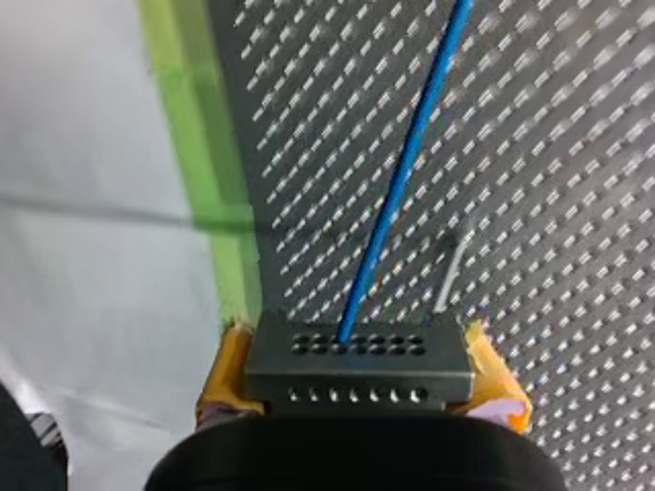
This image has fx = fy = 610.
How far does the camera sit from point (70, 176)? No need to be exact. Roughly 50 centimeters.
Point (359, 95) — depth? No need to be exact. Roughly 38 centimeters.
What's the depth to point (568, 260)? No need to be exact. Roughly 38 centimeters.
